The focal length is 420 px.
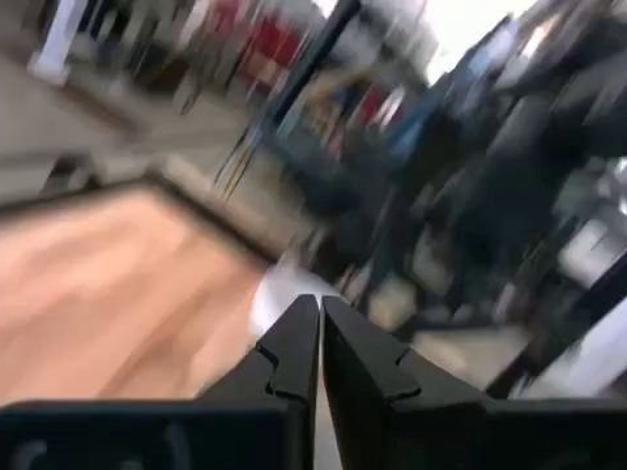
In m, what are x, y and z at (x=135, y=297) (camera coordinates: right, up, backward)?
(-0.236, -0.082, -0.540)

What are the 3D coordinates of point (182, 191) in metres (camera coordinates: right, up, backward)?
(-0.265, 0.088, -0.832)

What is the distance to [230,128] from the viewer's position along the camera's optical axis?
147.93 inches

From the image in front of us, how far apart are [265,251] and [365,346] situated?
2.599 feet

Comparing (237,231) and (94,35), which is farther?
(94,35)

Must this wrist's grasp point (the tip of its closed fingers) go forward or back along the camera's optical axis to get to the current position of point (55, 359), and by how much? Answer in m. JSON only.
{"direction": "forward", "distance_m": 0.273}

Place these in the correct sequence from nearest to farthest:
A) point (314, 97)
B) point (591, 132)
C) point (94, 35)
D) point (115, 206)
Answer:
point (591, 132)
point (115, 206)
point (314, 97)
point (94, 35)

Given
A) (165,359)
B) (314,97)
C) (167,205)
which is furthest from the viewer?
(314,97)

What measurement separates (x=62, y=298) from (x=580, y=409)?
524 mm

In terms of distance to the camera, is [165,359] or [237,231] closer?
[165,359]

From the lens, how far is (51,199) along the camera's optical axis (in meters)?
0.579

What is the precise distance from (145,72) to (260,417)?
3.605 meters

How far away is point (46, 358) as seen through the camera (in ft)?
1.241

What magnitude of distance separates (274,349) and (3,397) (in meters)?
0.369

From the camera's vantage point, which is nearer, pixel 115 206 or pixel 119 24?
pixel 115 206

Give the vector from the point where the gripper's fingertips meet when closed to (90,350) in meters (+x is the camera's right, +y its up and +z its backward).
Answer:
(-0.233, -0.100, -0.310)

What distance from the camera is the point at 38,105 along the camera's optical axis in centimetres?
218.1

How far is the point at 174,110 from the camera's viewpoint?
3.352 m

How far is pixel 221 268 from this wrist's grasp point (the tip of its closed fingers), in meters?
0.674

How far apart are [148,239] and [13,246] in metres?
0.226

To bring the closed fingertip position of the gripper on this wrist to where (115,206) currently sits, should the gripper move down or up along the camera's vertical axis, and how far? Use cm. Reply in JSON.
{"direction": "up", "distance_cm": 6.9}

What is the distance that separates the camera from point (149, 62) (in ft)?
10.281

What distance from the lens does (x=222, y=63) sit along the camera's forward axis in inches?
160.43

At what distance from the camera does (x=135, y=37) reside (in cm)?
304.2

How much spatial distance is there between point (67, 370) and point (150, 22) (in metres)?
3.294

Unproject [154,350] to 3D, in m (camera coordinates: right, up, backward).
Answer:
(-0.186, -0.135, -0.480)

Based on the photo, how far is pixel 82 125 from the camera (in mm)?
2277
